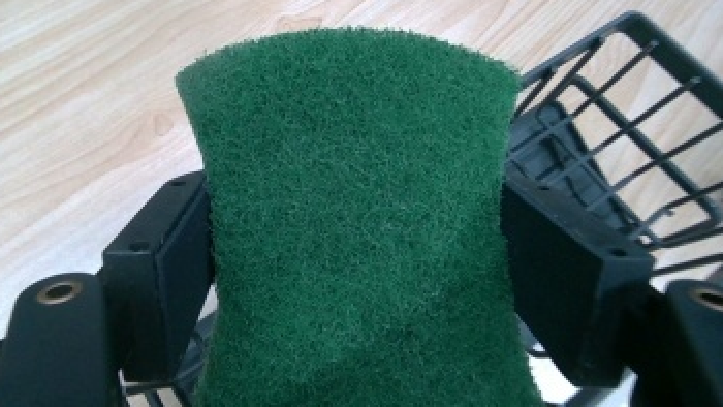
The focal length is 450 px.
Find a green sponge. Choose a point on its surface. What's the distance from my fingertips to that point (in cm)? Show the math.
Where the fingertips would meet: at (348, 207), depth ~ 11.4 cm
Green sponge: at (350, 118), depth ~ 8.1 cm
Ahead = object depth - fingertip depth = 8.1 - 11.4 = -3.3 cm
Right of the fingertips ~ -0.2 cm
Down from the fingertips ~ -1.8 cm
Total distance = sqrt(ahead**2 + right**2 + down**2) = sqrt((-3.3)**2 + (-0.2)**2 + (-1.8)**2) = 3.8 cm
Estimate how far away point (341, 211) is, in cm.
8.0
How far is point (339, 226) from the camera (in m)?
0.080
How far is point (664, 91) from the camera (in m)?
0.290
